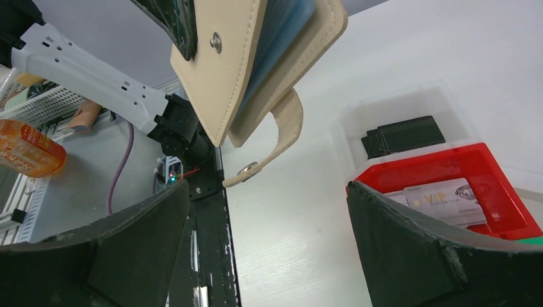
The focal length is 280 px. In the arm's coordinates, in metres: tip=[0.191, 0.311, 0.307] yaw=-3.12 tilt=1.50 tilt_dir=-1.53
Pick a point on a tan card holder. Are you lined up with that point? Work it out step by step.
Tan card holder: pixel (214, 75)
Going straight down, the gripper lands at: (329, 284)
Offset right in the picture ≈ -0.012 m
Offset up in the picture ≈ 0.035 m
Picture right, in the arm's axes = (cos(yaw), sin(yaw)) = (cos(-3.12), sin(-3.12)) = (-1.000, -0.022)
Picture up, in the arm's axes = (-sin(yaw), cos(yaw)) = (0.022, -1.000)
Move = offset right × picture right + offset up × picture up = -0.012 × (-1.000, -0.022) + 0.035 × (0.022, -1.000) = (0.013, -0.035) m
Goal = tip + move = (0.191, 0.311) + (0.013, -0.035) = (0.204, 0.276) m
Length of the move = √(0.013² + (-0.035)²) = 0.037 m
Lined up (within 0.02 m)? 0.037 ≥ 0.02, so no
